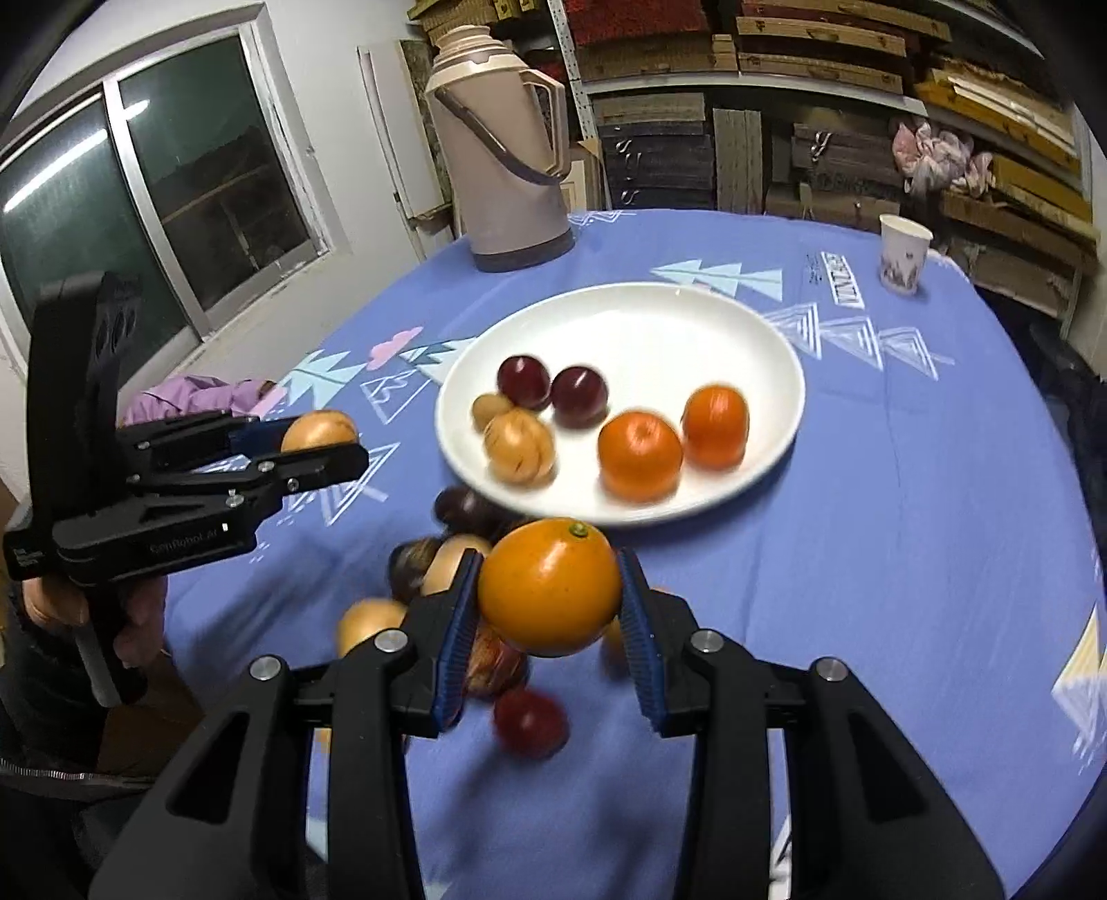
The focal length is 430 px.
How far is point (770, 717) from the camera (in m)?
0.06
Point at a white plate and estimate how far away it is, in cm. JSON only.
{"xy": [659, 342], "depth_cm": 34.2}
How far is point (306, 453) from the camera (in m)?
0.15
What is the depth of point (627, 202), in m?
1.33
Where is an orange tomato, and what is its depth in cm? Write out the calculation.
Location: (640, 448)
Opposite edges: (598, 456), (683, 456)
Apparent size = 683 - 598 = 85 px
Actual size ≈ 4.5 cm
Depth = focal length * actual size / apparent size = 430 * 4.5 / 85 = 22.8 cm
